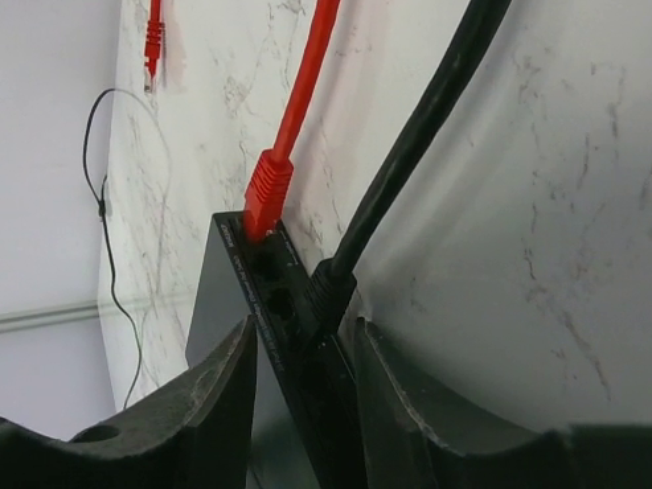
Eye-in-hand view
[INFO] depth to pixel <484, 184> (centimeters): 10.8
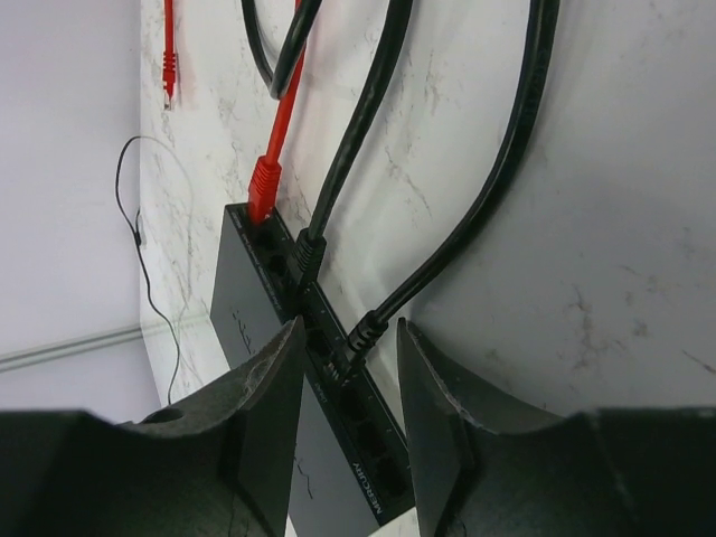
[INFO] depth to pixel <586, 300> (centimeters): 9.6
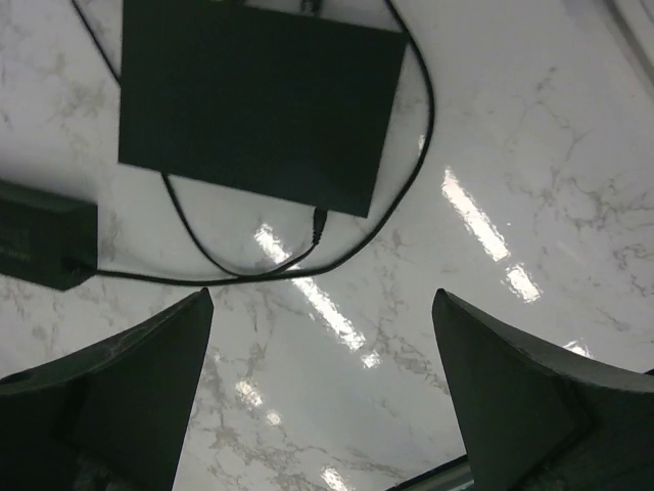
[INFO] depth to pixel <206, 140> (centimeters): 23.4
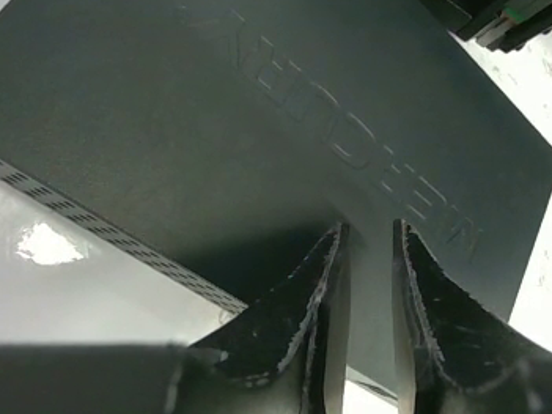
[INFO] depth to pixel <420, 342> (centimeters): 8.0
